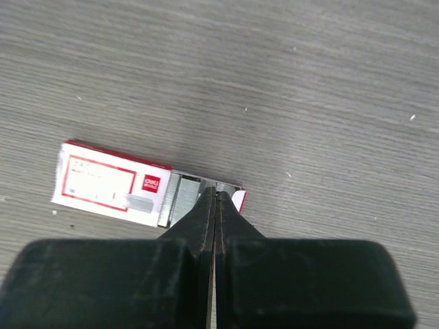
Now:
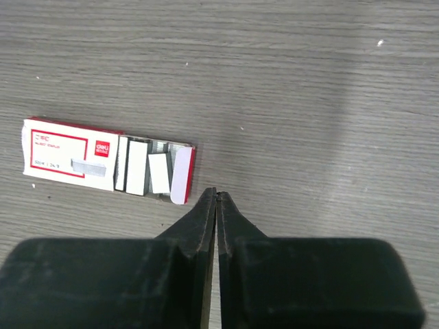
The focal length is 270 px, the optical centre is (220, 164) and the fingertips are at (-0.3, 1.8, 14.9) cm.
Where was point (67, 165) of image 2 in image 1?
[108, 197]
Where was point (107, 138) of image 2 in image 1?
[158, 173]
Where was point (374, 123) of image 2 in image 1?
[399, 182]
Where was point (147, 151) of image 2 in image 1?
[198, 189]
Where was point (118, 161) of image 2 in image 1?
[166, 197]
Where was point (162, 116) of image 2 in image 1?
[214, 156]
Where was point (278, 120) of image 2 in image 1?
[322, 172]
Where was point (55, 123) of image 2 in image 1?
[98, 150]
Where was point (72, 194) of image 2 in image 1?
[102, 225]
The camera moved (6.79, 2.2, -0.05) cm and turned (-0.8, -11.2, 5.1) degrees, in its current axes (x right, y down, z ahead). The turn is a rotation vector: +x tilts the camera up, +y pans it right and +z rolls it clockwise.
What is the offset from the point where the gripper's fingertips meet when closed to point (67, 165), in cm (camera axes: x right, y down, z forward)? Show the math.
Match in image 1: (108, 197)
Lens distortion: small
With the camera's turn undone = (108, 197) rotated by (0.8, 11.2, -5.1) degrees = (169, 198)
Disparity in x = 169 - 67 = 102 px
Pixels from centre = 169 - 220 = -51 px
Depth = (focal length × move right - pixels from centre × move ahead) / disparity = (270 × 6.79 - (-51) × (-0.05)) / 102 = (1833.3 - 2.55) / 102 = 1830.75 / 102 = 17.9 cm
Right of the camera ≈ -10.3 cm
Down from the camera ≈ 0.1 cm
Offset = (right, down, depth) - fingertips = (-10.3, 0.1, 17.9) - (-0.3, 1.8, 14.9) = (-10.0, -1.7, 3.0) cm
Between the fingers? no
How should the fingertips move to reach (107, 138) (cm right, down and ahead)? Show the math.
Match in image 1: (158, 173)
Lens distortion: small
With the camera's turn undone = (158, 173) rotated by (0.8, 11.2, -5.1) degrees = (213, 172)
Disparity in x = 213 - 107 = 106 px
Pixels from centre = 213 - 220 = -7 px
Depth = (focal length × move right - pixels from centre × move ahead) / disparity = (270 × 6.79 - (-7) × (-0.05)) / 106 = (1833.3 - 0.35) / 106 = 1832.95 / 106 = 17.3 cm
Right of the camera = (x - centre x) × depth / focal length = (107 - 220) × 17.3 / 270 = -7.2 cm
Down from the camera = (y - centre y) × depth / focal length = (138 - 164) × 17.3 / 270 = -1.7 cm
Offset = (right, down, depth) - fingertips = (-7.2, -1.7, 17.3) - (-0.3, 1.8, 14.9) = (-6.9, -3.5, 2.4) cm
Between the fingers? no
